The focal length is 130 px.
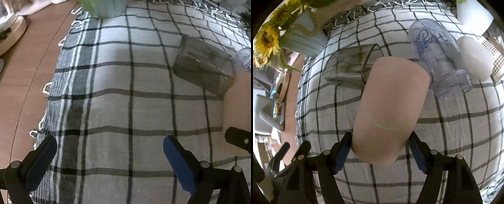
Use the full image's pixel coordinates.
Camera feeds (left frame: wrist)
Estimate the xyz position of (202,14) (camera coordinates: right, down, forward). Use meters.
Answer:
(0.252, -0.268, 0.305)

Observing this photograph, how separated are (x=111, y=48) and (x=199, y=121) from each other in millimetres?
187

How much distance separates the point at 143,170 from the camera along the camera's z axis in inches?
5.83

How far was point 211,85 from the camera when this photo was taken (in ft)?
0.59

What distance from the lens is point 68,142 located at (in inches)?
6.21

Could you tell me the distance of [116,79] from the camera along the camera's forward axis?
197mm

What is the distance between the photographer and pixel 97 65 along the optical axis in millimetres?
207

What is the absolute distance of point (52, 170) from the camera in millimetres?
140

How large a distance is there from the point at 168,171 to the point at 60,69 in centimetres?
22.7

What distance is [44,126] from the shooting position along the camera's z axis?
0.17 metres

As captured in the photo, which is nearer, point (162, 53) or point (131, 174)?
point (131, 174)

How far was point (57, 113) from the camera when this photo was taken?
17.3 centimetres

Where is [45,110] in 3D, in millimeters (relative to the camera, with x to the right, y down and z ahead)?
(-121, 14, 177)

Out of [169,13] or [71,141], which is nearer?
[71,141]

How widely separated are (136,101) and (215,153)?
14.6cm

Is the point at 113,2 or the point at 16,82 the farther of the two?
the point at 113,2

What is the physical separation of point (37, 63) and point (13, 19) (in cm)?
24.7

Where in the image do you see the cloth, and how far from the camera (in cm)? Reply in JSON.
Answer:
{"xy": [111, 81], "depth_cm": 19.5}
